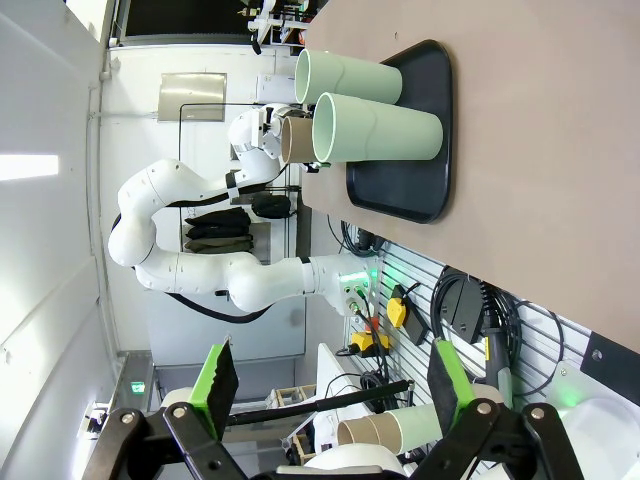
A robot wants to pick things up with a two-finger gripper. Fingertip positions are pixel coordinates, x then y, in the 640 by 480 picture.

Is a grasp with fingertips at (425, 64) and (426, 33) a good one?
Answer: Yes

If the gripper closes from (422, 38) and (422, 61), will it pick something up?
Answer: Yes

